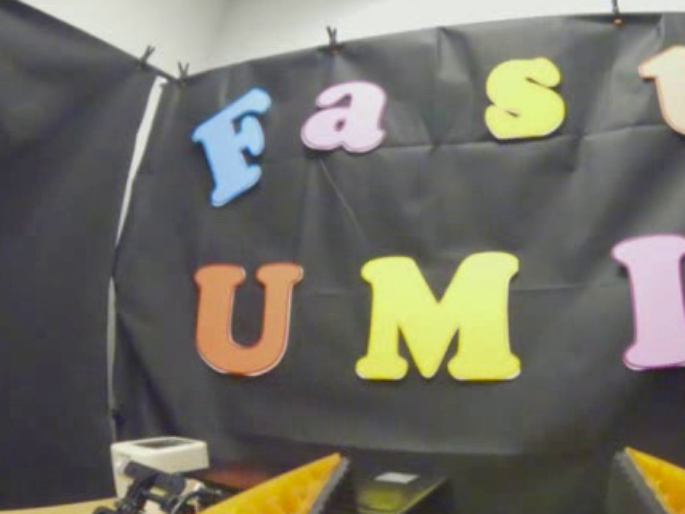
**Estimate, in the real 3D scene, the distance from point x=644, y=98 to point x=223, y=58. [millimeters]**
~2034 mm

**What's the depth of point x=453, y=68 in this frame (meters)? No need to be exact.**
~1.24 m

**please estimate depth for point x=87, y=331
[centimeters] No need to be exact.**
~130 cm

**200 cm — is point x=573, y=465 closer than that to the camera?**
Yes

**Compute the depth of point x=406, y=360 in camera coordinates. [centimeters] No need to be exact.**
~106 cm

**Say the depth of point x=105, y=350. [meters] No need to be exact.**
~1.34 m

